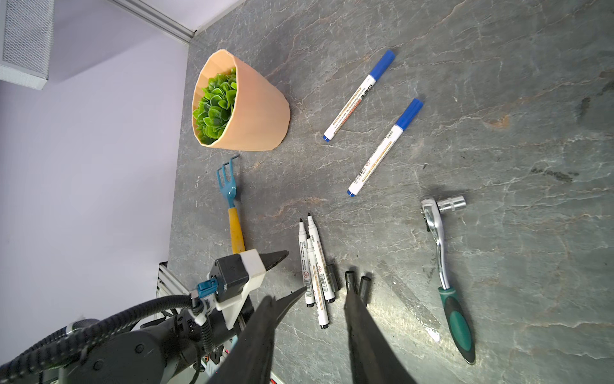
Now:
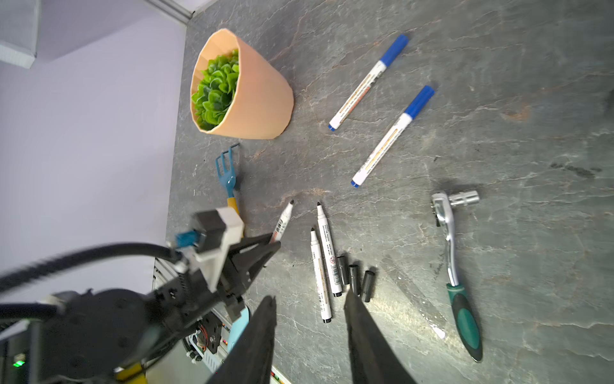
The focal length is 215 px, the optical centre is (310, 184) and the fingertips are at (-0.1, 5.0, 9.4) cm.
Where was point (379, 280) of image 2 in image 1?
[375, 285]
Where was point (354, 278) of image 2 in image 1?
[351, 284]
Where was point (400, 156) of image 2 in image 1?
[392, 164]
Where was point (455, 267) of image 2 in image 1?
[446, 271]
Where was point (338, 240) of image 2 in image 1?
[335, 247]
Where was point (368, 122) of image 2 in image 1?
[361, 133]
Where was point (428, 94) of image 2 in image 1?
[417, 107]
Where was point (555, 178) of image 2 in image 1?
[536, 182]
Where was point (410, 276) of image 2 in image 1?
[405, 281]
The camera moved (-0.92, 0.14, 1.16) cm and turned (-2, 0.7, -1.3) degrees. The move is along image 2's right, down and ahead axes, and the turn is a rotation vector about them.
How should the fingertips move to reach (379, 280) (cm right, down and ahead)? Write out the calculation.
In image 1: (375, 285)
Lens distortion: small
Without the rotation = (375, 285) rotated by (2, -0.7, 1.3) degrees = (369, 277)
Disparity in x = 369 - 379 = -10 px
Pixels from centre = 369 - 310 = 59 px
Depth = (focal length × move right - pixels from centre × move ahead) / disparity = (215 × (-0.92) - 59 × 1.16) / (-10) = (-197.8 - 68.44) / (-10) = -266.24 / (-10) = 26.6 cm
Right of the camera ≈ 8.5 cm
Down from the camera ≈ 11.1 cm
Offset = (right, down, depth) - fingertips = (8.5, 11.1, 26.6) - (-0.1, 5.0, 9.4) = (8.6, 6.1, 17.2) cm
Would the fingertips close on that exact spot? no
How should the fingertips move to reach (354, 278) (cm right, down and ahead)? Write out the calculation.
In image 1: (351, 284)
Lens distortion: small
Without the rotation = (351, 284) rotated by (2, -0.7, 1.3) degrees = (346, 276)
Disparity in x = 346 - 354 = -8 px, too small to triangulate
Depth ≈ 28.1 cm
Right of the camera ≈ 5.7 cm
Down from the camera ≈ 11.5 cm
Offset = (right, down, depth) - fingertips = (5.7, 11.5, 28.1) - (-0.1, 5.0, 9.4) = (5.8, 6.5, 18.7) cm
Would the fingertips close on that exact spot? no
